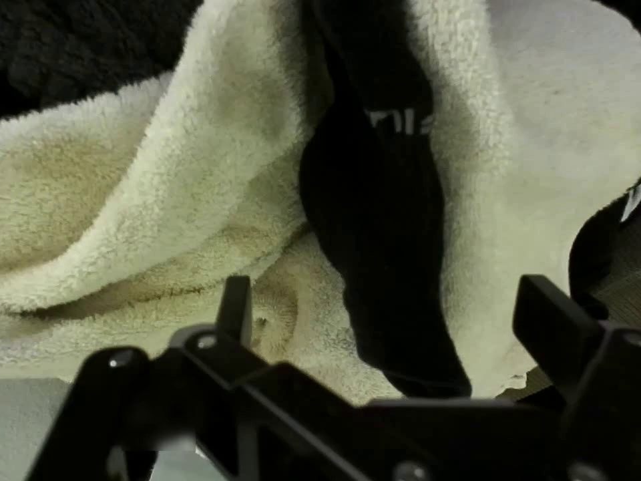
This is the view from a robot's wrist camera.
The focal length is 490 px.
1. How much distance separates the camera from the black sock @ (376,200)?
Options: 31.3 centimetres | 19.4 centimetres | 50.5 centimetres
19.4 centimetres
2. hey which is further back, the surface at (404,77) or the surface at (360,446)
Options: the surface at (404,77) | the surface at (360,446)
the surface at (404,77)
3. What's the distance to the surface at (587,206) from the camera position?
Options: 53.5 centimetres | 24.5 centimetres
24.5 centimetres
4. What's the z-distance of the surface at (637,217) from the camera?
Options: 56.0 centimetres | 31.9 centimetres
56.0 centimetres
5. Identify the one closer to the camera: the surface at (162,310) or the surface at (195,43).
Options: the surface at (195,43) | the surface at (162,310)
the surface at (195,43)
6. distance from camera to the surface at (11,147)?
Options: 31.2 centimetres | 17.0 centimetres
17.0 centimetres
